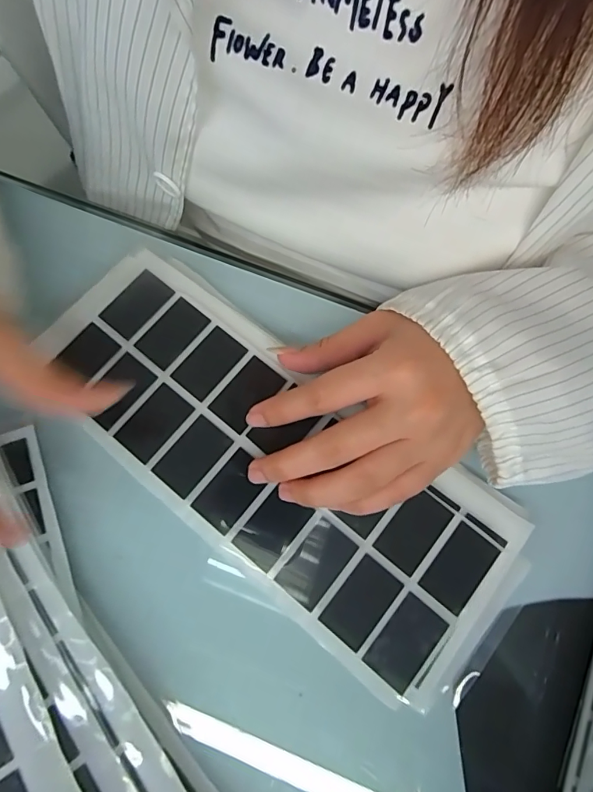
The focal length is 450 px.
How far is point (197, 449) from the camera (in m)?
0.244
